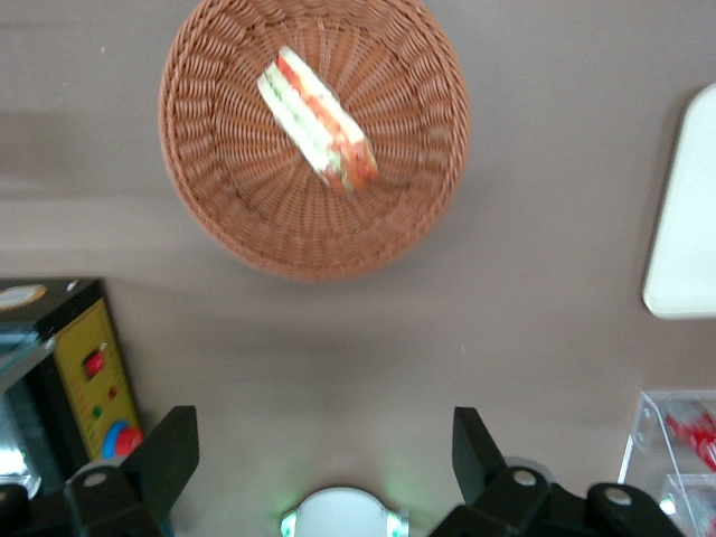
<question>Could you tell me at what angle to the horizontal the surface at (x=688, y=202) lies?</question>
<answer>0 deg</answer>
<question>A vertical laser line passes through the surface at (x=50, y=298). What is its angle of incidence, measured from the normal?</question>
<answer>89 deg</answer>
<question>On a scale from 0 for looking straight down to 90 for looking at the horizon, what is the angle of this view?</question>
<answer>22 deg</answer>
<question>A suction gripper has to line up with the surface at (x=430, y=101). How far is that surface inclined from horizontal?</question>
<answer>59 deg</answer>
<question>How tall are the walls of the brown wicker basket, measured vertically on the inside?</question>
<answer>4.4 cm</answer>
